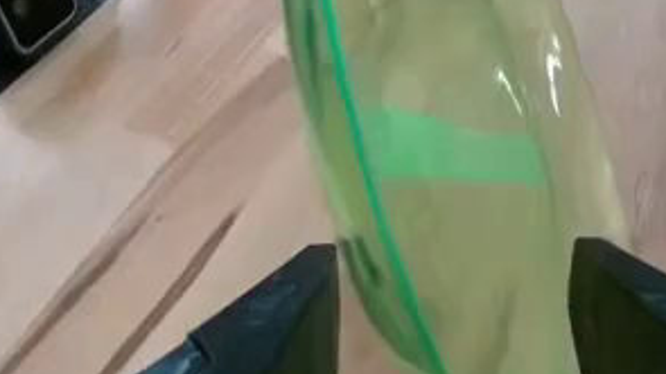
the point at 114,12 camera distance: 402 mm.
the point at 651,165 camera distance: 308 mm.
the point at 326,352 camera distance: 95 mm.
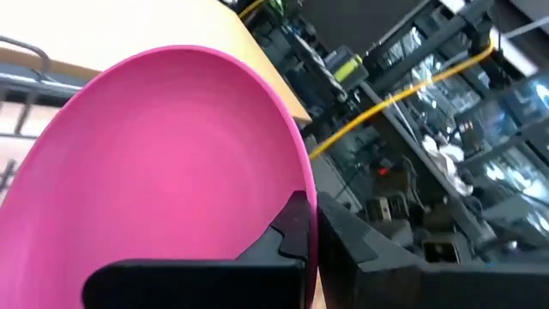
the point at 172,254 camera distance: 147 mm.
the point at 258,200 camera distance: 135 mm.
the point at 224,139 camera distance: 148 mm.
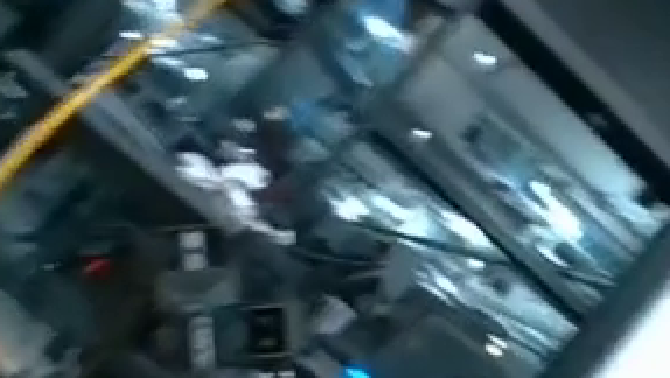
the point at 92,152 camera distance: 1109 mm.
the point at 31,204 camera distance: 3192 mm.
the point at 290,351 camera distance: 644 mm.
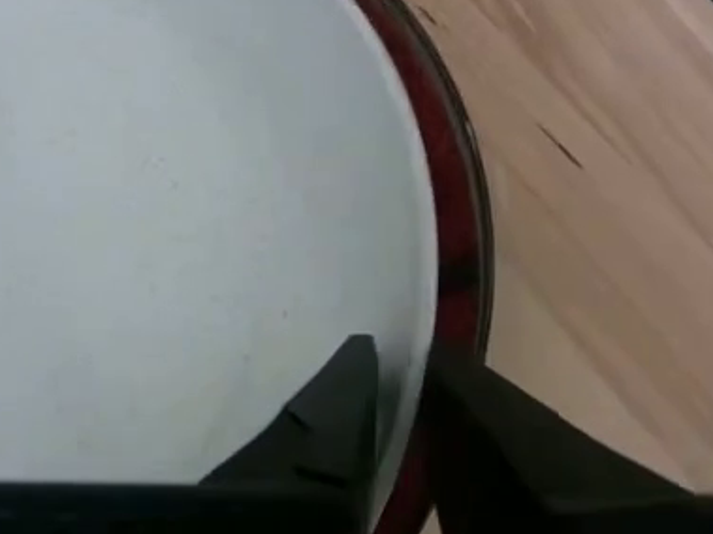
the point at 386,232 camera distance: 125 mm.
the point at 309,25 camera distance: 127 mm.
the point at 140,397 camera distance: 135 mm.
